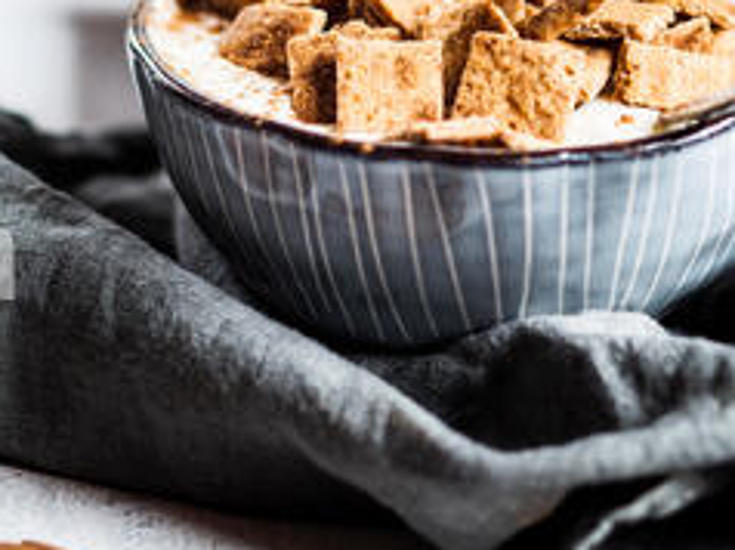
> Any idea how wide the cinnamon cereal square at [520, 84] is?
2.2cm
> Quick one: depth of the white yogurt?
56.3cm
